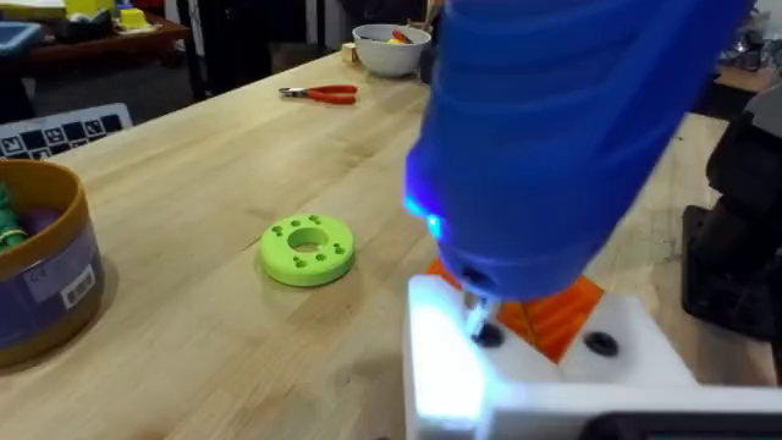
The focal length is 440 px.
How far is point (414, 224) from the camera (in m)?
0.487
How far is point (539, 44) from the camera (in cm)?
7.8
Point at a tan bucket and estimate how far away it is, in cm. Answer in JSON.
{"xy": [37, 270], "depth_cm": 28.5}
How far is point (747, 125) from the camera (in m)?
0.370
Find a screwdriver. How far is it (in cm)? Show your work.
Position in the image: (551, 135)
Edges: (438, 45), (651, 168)
Size in pixels = sqrt((651 - 438)**2 + (168 - 45)**2) = 246 px
Real size ~ 5.1 cm
Distance from the camera = focal length * real size / size in pixels = 440 * 5.1 / 246 = 9.1 cm
